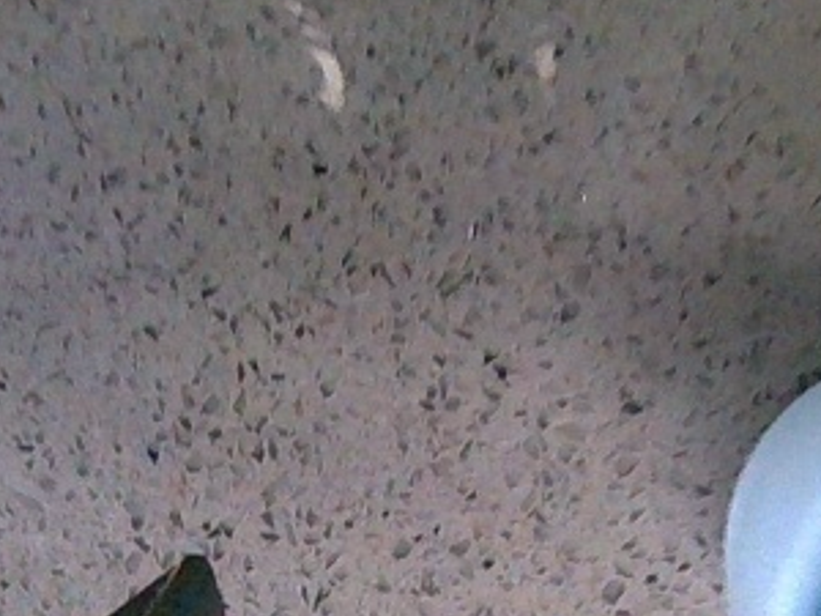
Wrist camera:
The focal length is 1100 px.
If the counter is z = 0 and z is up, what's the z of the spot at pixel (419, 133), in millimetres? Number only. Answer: 0
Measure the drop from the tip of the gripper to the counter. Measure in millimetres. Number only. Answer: 61
